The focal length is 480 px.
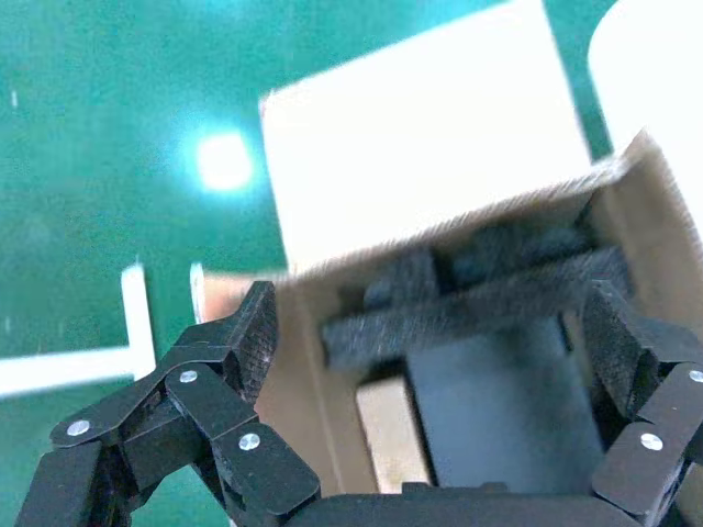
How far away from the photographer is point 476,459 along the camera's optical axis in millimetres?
455

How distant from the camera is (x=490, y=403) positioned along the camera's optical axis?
44.7cm

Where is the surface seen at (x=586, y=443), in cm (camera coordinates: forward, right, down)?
(41.8, 21.5, 16.5)

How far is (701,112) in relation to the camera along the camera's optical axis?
1.216 ft

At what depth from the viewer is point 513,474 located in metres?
0.44

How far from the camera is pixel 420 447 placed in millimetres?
464

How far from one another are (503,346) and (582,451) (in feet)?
0.39

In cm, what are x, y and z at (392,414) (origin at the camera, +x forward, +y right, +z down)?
(46.9, 4.1, 15.0)

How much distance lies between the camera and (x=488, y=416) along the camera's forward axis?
0.45 m

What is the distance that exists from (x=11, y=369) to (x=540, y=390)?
106.0 centimetres

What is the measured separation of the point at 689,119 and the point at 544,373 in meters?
0.25

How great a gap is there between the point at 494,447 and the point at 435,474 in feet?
0.22

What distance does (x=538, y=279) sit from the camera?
386mm

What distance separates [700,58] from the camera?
1.218 ft

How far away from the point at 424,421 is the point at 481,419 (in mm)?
57

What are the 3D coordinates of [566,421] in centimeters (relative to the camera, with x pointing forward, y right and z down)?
(42.3, 19.8, 14.6)

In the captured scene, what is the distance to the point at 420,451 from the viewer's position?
46.2cm
